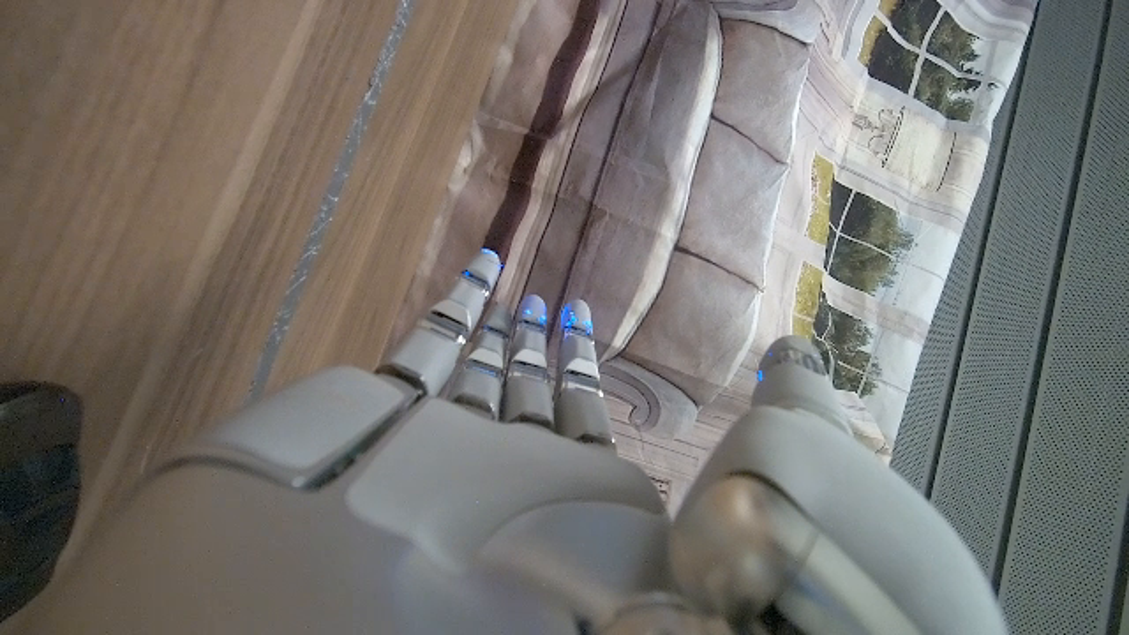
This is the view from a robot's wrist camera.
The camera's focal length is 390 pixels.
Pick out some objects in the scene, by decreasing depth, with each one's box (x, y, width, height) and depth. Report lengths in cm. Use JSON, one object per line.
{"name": "gray perforated panel", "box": [891, 69, 130, 427], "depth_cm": 120.8}
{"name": "gray perforated panel", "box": [931, 2, 173, 577], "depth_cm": 108.3}
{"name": "printed fabric sheet", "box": [399, 0, 637, 457], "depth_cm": 54.4}

